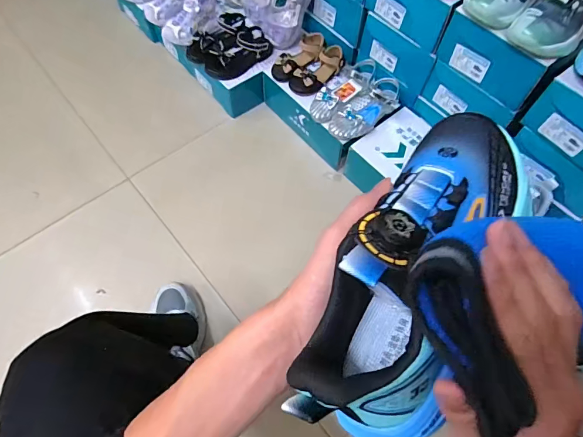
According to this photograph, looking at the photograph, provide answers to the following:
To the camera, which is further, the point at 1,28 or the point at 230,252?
the point at 1,28

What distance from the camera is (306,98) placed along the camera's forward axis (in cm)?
99.7

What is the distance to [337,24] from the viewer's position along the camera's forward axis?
3.391ft

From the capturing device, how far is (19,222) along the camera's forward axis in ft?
4.211

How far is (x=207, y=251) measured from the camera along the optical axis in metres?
0.985

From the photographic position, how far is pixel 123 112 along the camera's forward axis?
1396 mm

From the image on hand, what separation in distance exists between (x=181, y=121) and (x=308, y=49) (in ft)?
1.955

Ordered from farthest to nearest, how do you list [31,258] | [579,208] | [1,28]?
[1,28] → [31,258] → [579,208]

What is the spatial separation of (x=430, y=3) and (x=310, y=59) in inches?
14.23

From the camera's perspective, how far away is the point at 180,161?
1.045 meters

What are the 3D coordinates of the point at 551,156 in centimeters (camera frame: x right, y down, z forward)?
(51.8, -12.4, 76.9)

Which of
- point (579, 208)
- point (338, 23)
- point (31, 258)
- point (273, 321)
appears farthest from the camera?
point (338, 23)

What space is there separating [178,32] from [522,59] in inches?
33.48

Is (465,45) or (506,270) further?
(465,45)

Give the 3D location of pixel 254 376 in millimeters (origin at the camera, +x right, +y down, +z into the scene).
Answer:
(-24, 102, 248)

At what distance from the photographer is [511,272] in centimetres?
19.4

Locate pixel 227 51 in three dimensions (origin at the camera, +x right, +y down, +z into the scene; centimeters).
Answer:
(-16.9, -44.5, 102.7)

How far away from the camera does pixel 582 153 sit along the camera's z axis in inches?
28.26

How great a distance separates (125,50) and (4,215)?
689mm

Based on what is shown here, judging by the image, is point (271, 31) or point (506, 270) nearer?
point (506, 270)

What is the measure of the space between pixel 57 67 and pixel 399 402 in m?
1.519

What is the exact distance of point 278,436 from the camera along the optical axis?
77.6 centimetres

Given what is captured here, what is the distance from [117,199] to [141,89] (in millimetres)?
613
